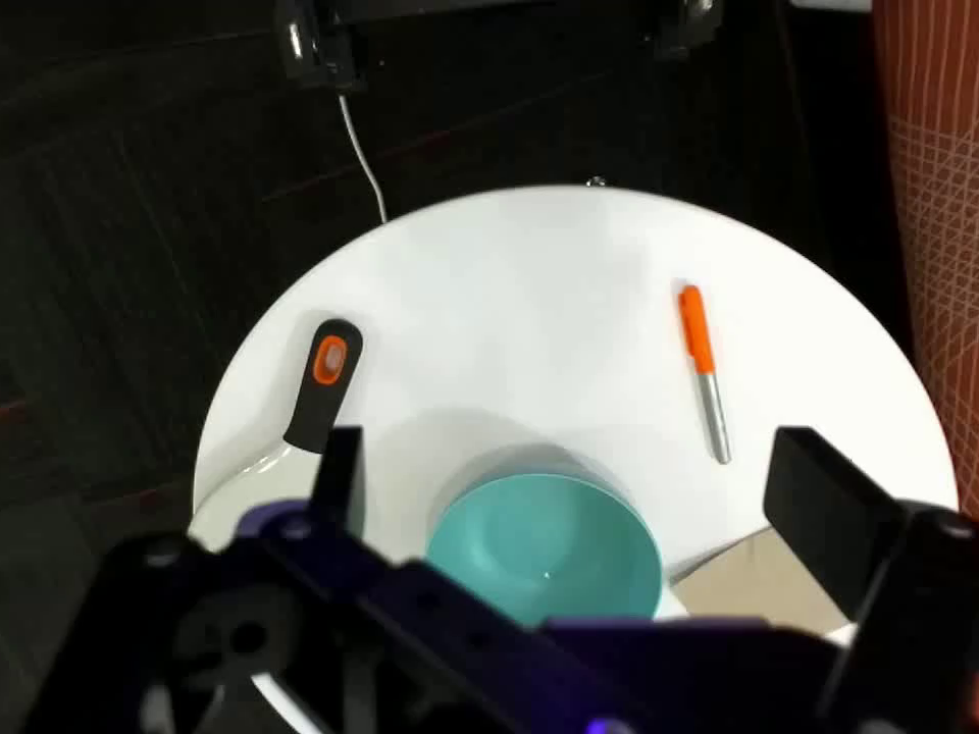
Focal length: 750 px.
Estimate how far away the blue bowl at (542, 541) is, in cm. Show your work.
Physical size ≈ 17.9 cm
Edges: (428, 558), (653, 540)
Apparent size = √((653 − 428)² + (558 − 540)²) = 226 px
Depth = focal length × physical size ÷ apparent size = 750 × 17.9 ÷ 226 = 59.4 cm
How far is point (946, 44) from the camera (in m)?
0.725
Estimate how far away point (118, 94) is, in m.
1.252
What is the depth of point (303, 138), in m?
1.231
